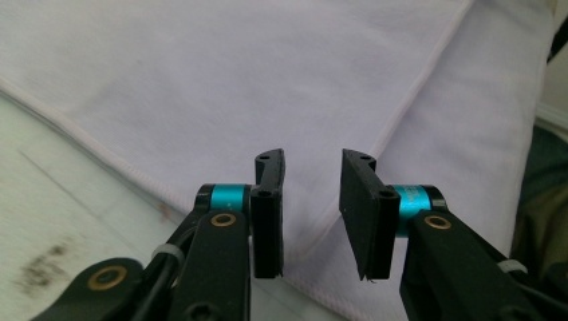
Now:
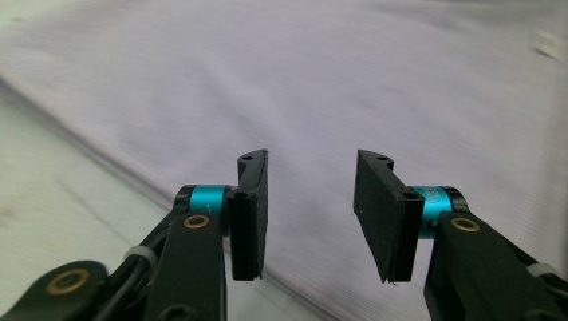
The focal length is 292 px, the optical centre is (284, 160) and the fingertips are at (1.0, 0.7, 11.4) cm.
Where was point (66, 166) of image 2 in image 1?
[29, 138]
